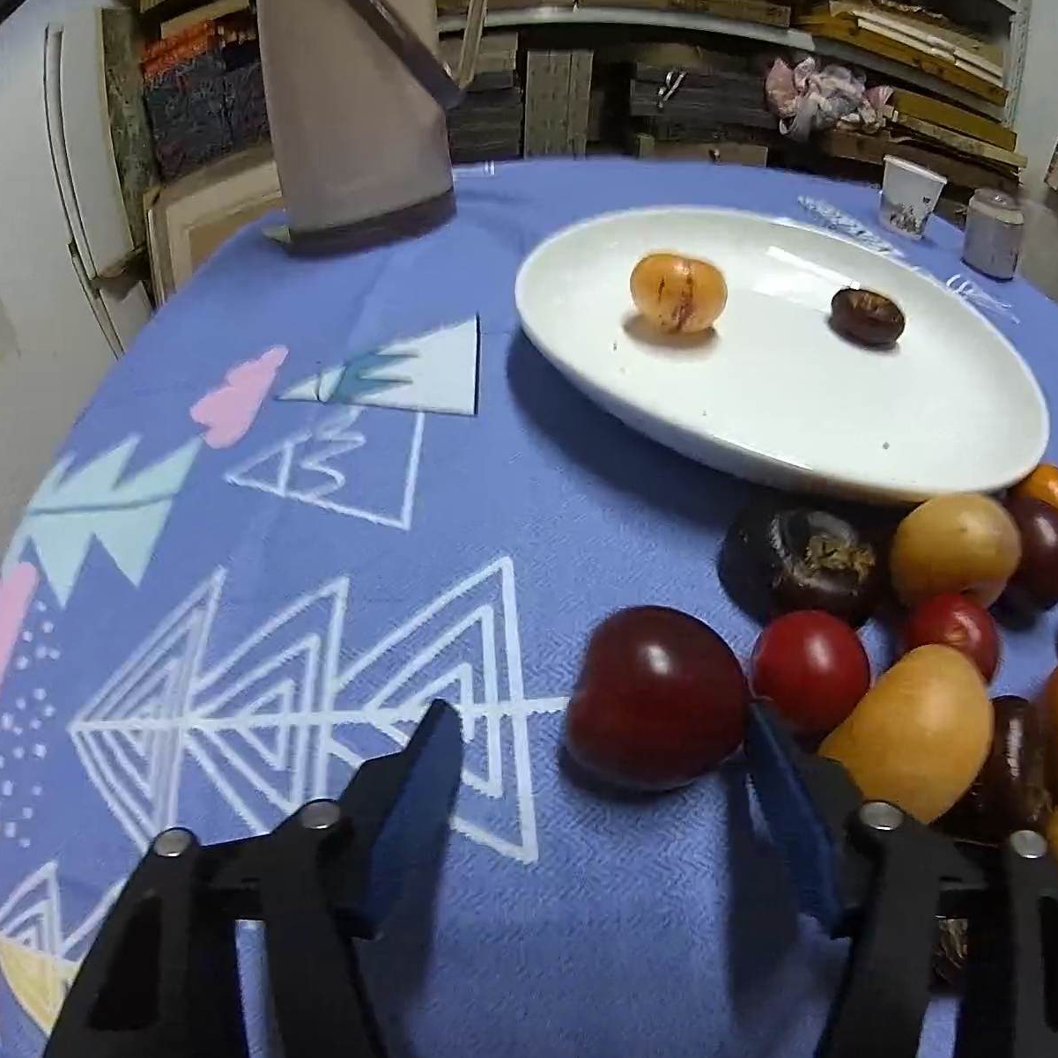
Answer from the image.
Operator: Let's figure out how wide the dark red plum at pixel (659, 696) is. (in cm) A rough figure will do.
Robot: It measures about 4 centimetres.
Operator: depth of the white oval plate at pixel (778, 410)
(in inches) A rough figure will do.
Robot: 8 inches from the camera.
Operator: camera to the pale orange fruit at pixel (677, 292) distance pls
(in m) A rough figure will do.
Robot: 0.20 metres or so.
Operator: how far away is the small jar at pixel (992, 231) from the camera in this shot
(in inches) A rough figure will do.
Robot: 14 inches, roughly.
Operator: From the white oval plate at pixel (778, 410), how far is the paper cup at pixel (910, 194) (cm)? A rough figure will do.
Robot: About 45 centimetres.
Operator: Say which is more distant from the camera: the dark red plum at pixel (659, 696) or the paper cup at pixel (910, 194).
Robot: The paper cup is farther.
